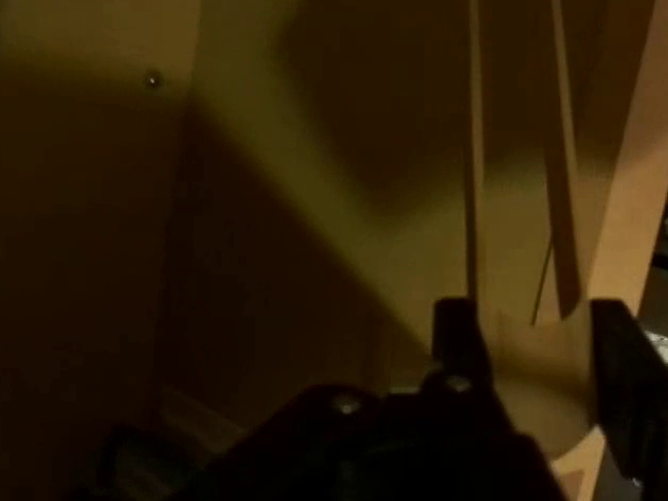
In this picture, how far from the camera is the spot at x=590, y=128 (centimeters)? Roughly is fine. The spot at x=590, y=128 sits about 27 centimeters away.
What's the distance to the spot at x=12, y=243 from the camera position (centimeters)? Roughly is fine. About 43 centimeters from the camera.
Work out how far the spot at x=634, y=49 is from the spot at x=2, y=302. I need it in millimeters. I'd say 347 millimeters.
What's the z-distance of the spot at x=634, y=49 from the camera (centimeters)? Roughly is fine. Roughly 26 centimeters from the viewpoint.
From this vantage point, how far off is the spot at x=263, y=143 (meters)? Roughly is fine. Roughly 0.42 meters from the viewpoint.
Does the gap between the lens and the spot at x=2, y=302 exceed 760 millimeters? no
